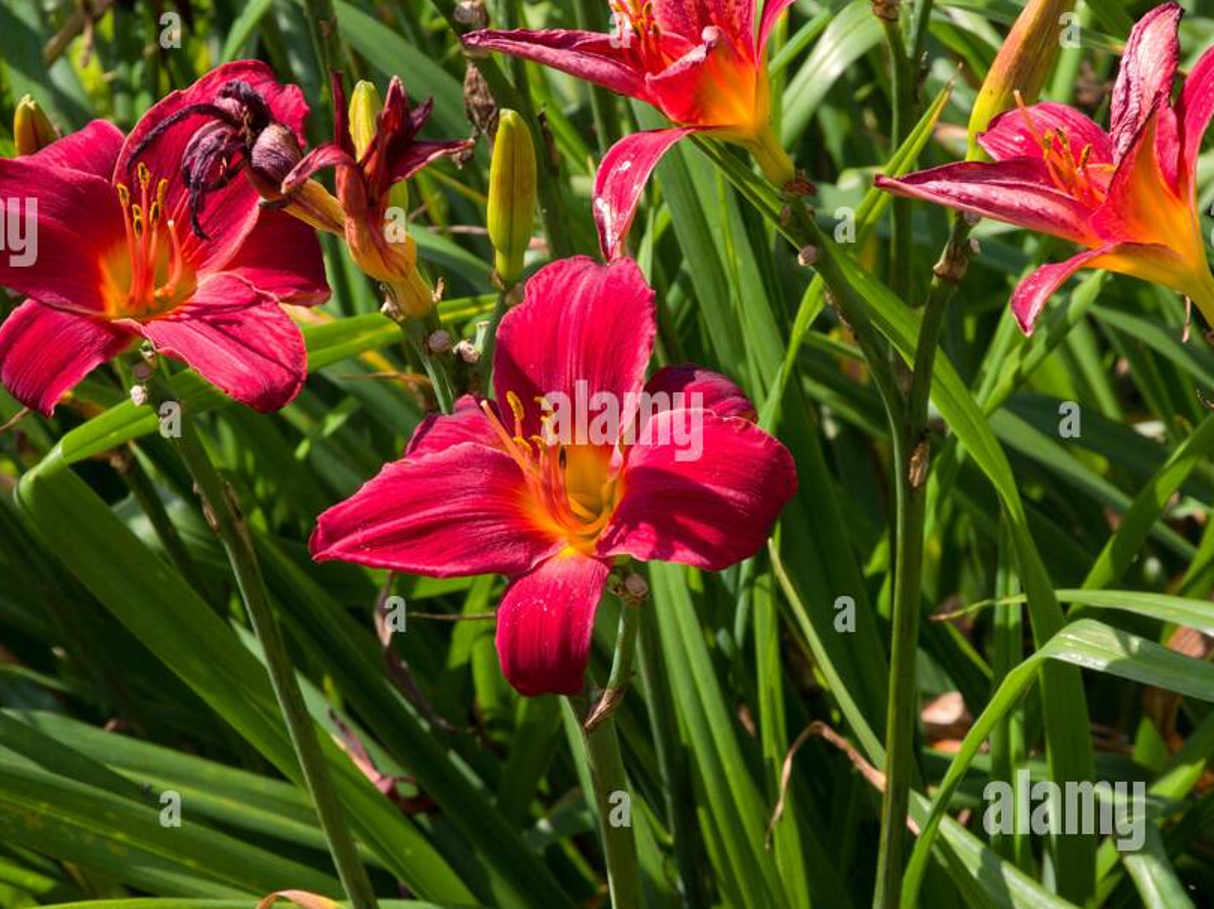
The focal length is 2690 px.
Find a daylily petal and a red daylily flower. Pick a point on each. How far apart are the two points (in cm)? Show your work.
Daylily petal: at (438, 515), depth ≈ 66.8 cm
Red daylily flower: at (571, 473), depth ≈ 68.5 cm
Difference in the image plane ≈ 3.5 cm
Depth difference = 68.5 − 66.8 = 1.7 cm
Straight-line distance = √(difference in the image plane² + depth difference²) = √(3.5² + 1.7²) = 3.9 cm
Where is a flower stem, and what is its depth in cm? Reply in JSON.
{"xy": [907, 622], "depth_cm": 73.8}
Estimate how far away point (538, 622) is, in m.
0.647
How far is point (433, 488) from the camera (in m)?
0.668
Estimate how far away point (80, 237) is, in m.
0.725
